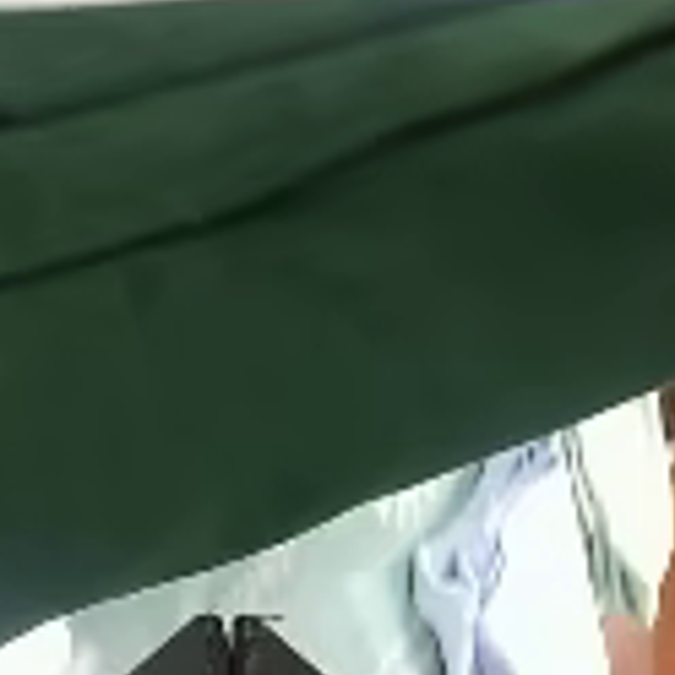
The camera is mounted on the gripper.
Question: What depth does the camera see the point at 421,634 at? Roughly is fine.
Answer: 666 mm

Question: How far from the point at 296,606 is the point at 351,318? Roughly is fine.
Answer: 191 mm

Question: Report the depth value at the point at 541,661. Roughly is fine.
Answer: 738 mm

